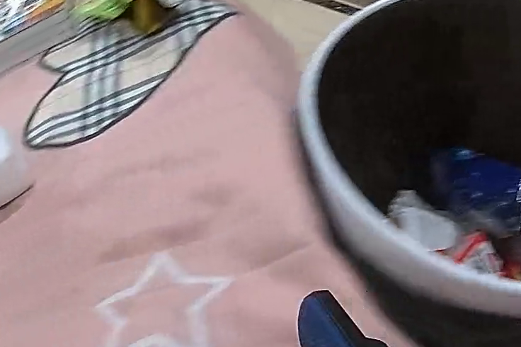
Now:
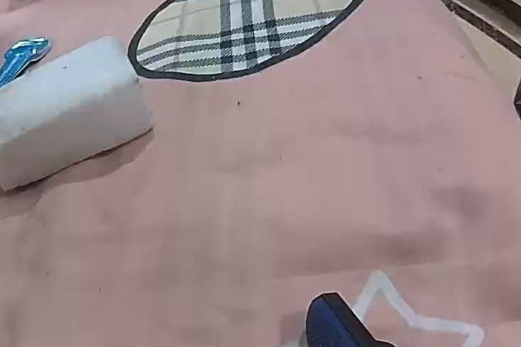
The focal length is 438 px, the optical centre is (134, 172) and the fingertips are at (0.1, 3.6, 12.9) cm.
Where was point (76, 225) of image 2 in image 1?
out of view
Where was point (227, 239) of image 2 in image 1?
[66, 249]
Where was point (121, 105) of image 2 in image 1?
[5, 173]
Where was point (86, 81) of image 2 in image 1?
out of view
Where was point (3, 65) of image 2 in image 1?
out of view
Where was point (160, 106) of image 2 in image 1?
[38, 169]
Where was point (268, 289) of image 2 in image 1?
[89, 274]
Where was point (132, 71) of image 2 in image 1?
[16, 148]
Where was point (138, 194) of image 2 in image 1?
[18, 229]
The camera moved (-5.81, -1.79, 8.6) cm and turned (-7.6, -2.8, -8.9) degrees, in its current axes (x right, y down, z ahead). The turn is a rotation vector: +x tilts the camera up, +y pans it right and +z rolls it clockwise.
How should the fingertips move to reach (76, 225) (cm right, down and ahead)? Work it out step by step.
Match in image 1: out of view, so can't triangulate
Estimated depth: about 17.1 cm
Right of the camera = (x - centre x) * depth / focal length = (76 - 134) * 17.1 / 438 = -2.3 cm
Down from the camera = (y - centre y) * depth / focal length = (225 - 172) * 17.1 / 438 = 2.1 cm
From the fingertips = (right, down, depth) - fingertips = (-2.3, 2.1, 17.1) - (0.1, 3.6, 12.9) = (-2.4, -1.5, 4.2) cm
Would the fingertips close on that exact spot? no
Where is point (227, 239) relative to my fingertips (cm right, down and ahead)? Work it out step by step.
Match in image 1: (66, 249)
Lens distortion: small
Without the rotation = (66, 249) rotated by (7.6, 2.8, 8.9) degrees = (82, 181)
Parallax in x = 82 - 227 = -145 px
Pixels from centre = 82 - 134 = -52 px
Depth = (focal length * move right - pixels from centre * move ahead) / parallax = (438 * (-5.81) - (-52) * 8.6) / (-145) = (-2544.78 - (-447.2)) / (-145) = -2097.58 / (-145) = 14.5 cm
Right of the camera = (x - centre x) * depth / focal length = (227 - 134) * 14.5 / 438 = 3.1 cm
Down from the camera = (y - centre y) * depth / focal length = (239 - 172) * 14.5 / 438 = 2.2 cm
From the fingertips = (right, down, depth) - fingertips = (3.1, 2.2, 14.5) - (0.1, 3.6, 12.9) = (3.0, -1.4, 1.6) cm
Would the fingertips close on that exact spot? no
